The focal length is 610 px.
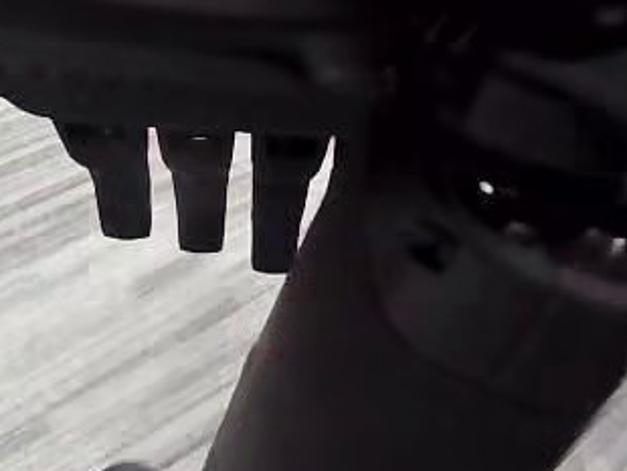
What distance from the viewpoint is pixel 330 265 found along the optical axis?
0.263ft

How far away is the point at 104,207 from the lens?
123 millimetres

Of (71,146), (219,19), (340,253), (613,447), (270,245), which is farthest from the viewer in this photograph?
(613,447)

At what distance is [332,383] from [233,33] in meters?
0.05

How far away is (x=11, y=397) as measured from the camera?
559 mm

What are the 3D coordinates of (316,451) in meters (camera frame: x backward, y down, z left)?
(-0.097, 0.036, -0.001)

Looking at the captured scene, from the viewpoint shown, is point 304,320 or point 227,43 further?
point 304,320

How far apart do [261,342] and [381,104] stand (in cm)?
5.8

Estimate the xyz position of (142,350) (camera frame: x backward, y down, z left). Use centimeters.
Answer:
(-60.7, 11.8, 17.4)

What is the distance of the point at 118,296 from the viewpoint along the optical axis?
63.4cm

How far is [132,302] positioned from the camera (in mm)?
633

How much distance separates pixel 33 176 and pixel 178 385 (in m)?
0.30

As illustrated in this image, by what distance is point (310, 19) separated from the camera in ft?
0.18

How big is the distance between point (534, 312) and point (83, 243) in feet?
2.14

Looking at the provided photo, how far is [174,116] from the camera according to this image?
0.235 ft

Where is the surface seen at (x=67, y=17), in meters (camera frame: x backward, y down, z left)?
(-0.056, -0.019, 0.022)

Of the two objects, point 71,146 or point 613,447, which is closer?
point 71,146

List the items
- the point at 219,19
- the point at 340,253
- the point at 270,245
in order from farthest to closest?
the point at 270,245, the point at 340,253, the point at 219,19

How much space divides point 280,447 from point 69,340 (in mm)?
556

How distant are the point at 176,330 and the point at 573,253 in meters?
0.59

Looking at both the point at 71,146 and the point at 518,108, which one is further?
the point at 71,146

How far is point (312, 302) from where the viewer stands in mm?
87

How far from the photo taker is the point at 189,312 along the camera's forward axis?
2.095 ft
